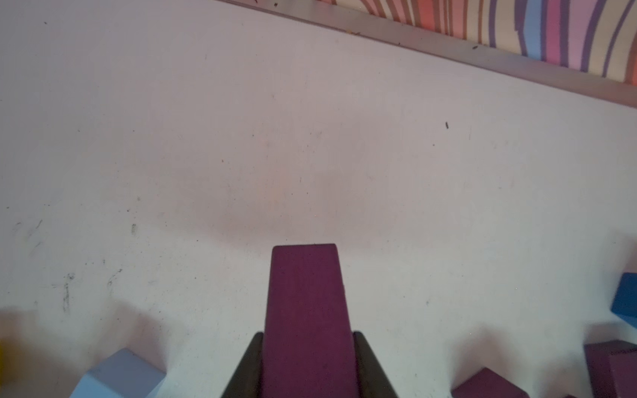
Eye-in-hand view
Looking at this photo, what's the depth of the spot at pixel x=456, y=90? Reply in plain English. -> The spot at pixel x=456, y=90 sits about 19.9 cm away.
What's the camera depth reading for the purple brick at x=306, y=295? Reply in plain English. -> It's roughly 9.3 cm from the lens.
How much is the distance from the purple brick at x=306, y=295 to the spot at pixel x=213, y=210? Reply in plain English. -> Straight line: 9.8 cm.
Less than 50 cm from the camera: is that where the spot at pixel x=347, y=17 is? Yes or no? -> Yes.
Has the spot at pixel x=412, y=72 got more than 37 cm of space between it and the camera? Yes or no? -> No.
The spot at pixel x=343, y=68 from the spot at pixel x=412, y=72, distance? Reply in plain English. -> The distance is about 5.3 cm.
